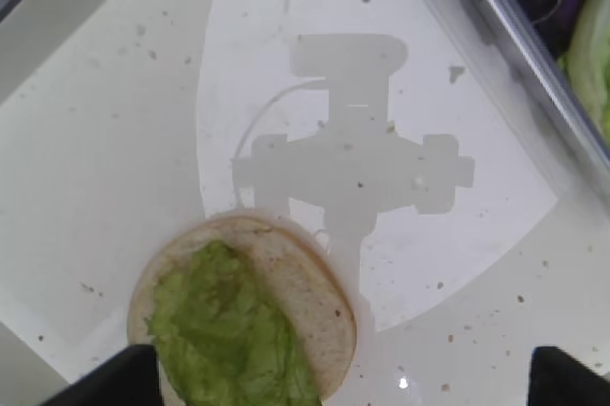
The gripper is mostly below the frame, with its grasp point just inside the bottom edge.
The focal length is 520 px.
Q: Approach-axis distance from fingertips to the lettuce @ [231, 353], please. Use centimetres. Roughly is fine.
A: Counting only the direction the gripper points, the lettuce @ [231, 353] is ahead of the jaw tips by 7 centimetres.
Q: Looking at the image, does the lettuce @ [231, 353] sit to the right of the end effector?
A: No
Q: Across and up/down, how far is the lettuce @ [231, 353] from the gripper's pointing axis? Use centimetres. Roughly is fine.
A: The alignment correction needed for the lettuce @ [231, 353] in gripper coordinates is 4 centimetres left and 4 centimetres down.
